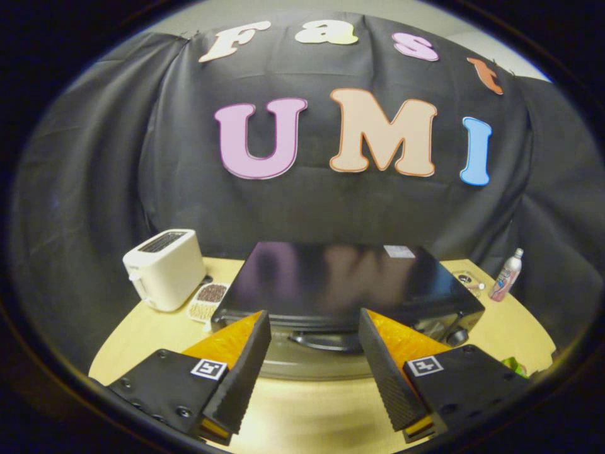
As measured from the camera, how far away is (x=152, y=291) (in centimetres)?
35.7

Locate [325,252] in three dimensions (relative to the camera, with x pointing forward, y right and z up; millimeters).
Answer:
(333, 37, -48)

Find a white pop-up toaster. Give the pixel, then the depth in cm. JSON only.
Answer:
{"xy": [165, 268], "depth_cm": 37.7}

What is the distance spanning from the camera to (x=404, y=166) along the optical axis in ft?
1.887

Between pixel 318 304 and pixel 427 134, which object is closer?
pixel 318 304

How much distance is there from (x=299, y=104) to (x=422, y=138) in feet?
1.340

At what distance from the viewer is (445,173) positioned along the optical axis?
22.20 inches

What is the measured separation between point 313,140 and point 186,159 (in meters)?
0.467

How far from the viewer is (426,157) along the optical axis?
1.812 ft

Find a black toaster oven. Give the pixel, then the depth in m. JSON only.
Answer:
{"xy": [338, 281], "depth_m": 0.250}

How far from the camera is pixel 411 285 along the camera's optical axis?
231 mm

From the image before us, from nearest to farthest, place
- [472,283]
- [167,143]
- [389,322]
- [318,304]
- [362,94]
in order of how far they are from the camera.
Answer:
[389,322] < [318,304] < [472,283] < [362,94] < [167,143]

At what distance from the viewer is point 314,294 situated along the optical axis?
22.4cm

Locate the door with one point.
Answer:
(313, 366)

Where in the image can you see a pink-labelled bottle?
(505,275)

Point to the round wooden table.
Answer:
(313, 410)

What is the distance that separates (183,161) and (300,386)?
826 mm

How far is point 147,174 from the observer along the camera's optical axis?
26.35 inches

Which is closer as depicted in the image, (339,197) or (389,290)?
(389,290)

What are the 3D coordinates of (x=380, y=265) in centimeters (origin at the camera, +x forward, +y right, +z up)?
(28.7, 11.7, -6.5)

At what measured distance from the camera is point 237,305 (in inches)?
7.84

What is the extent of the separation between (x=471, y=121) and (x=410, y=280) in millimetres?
749
